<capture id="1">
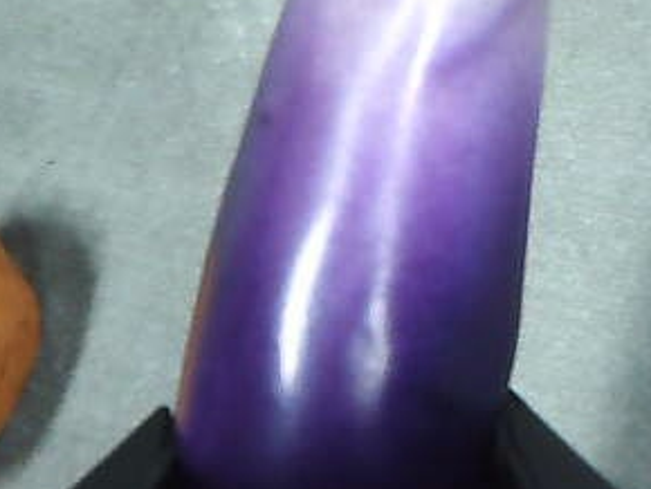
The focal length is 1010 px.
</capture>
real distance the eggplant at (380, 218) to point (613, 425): 218 mm
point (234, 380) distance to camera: 99 mm
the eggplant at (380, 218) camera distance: 94 mm
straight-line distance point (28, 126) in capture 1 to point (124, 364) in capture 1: 102 mm
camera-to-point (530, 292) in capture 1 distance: 308 mm
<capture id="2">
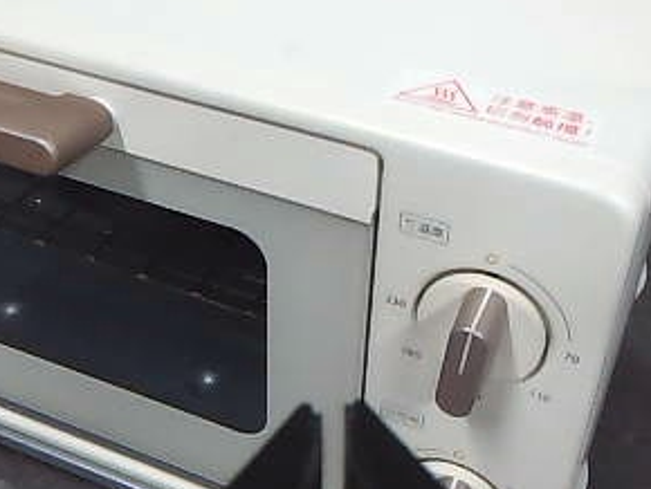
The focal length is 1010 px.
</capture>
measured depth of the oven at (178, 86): 269 mm
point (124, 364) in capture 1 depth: 333 mm
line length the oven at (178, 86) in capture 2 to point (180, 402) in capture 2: 132 mm
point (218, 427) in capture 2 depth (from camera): 353 mm
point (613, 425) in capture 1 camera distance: 290 mm
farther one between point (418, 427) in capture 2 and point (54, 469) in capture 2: point (54, 469) in capture 2
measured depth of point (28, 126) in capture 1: 372 mm
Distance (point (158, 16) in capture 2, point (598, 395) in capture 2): 165 mm
